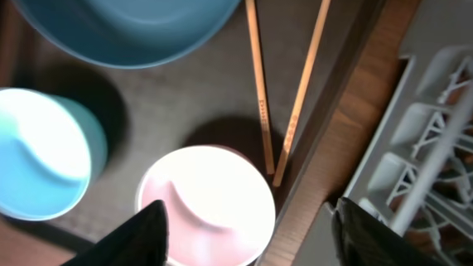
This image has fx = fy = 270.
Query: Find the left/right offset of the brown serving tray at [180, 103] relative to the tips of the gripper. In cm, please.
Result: 6.5 to the left
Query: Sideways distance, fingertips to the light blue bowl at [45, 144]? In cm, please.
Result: 21.2 to the left
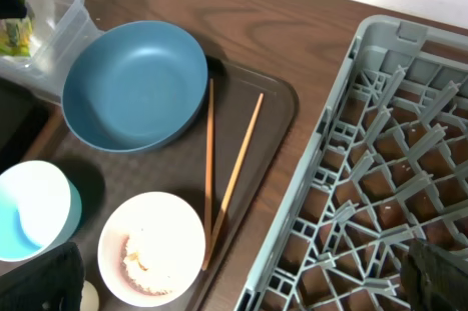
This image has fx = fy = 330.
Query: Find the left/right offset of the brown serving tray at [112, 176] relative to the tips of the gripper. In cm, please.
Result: 17.0 to the left
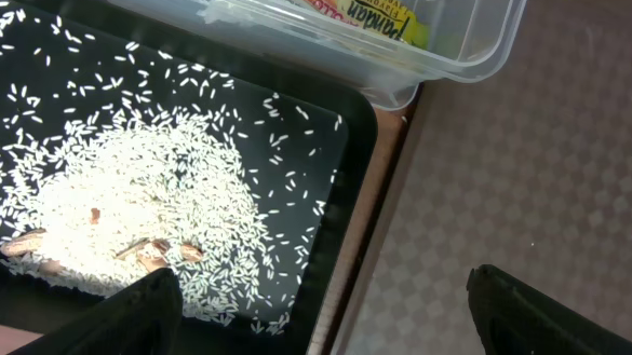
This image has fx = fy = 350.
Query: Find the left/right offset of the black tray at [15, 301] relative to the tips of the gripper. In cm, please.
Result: 19.1 to the left
